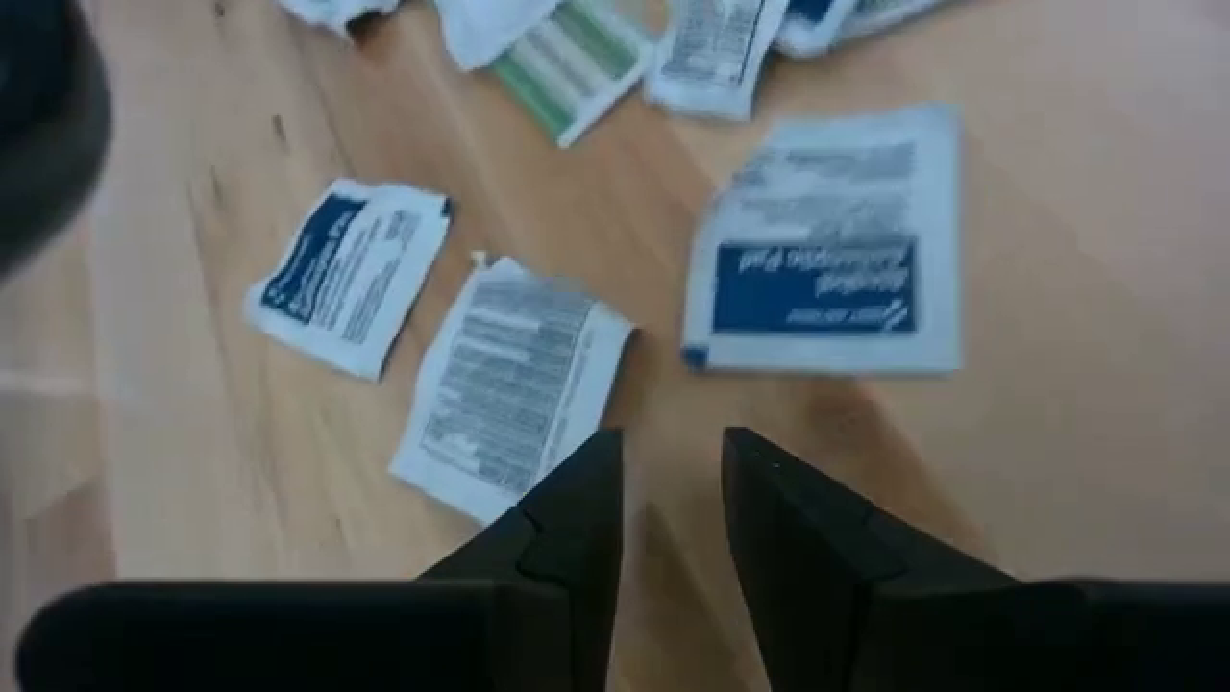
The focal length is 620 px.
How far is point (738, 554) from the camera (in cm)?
9.6
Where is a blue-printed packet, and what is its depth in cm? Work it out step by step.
Pixel: (829, 270)
Endpoints: (696, 240), (959, 240)
Span in the image = 959 - 696 = 263 px
Physical span: about 4.8 cm
Distance = focal length * physical span / span in the image = 620 * 4.8 / 263 = 11.3 cm
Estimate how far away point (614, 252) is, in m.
0.135
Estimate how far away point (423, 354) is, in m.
0.145
